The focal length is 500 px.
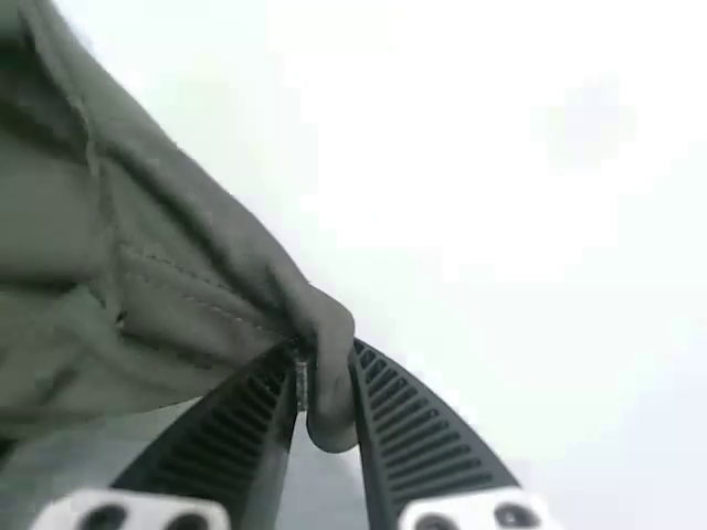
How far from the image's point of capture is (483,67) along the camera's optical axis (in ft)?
1.28

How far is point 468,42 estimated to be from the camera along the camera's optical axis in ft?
1.28

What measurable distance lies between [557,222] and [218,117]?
0.32 metres

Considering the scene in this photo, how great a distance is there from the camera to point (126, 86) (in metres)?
0.49

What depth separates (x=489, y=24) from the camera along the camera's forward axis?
1.275 ft

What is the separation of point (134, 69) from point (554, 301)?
448 millimetres

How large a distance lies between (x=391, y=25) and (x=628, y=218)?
0.24m

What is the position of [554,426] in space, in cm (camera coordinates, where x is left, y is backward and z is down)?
(-15.9, -42.1, 13.6)

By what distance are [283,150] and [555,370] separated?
31.2 centimetres

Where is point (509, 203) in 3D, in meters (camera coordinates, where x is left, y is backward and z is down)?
(-0.121, -0.416, -0.052)

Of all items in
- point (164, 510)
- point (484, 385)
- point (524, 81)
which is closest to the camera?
point (164, 510)

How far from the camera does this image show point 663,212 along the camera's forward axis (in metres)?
0.39

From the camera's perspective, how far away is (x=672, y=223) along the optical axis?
0.39 m

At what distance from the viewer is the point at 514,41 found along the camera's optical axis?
386 mm

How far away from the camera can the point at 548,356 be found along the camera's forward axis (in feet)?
1.41

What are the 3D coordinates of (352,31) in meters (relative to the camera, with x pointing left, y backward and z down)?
(0.010, -0.413, -0.193)

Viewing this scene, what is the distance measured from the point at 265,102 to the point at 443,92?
163 mm

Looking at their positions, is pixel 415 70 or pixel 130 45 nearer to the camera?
pixel 415 70

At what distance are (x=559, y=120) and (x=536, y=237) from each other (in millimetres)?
95

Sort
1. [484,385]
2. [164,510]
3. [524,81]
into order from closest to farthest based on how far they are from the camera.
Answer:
[164,510] < [524,81] < [484,385]

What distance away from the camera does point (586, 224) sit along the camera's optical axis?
0.40m

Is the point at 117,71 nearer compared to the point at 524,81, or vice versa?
the point at 524,81

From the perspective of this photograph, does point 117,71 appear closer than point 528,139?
No
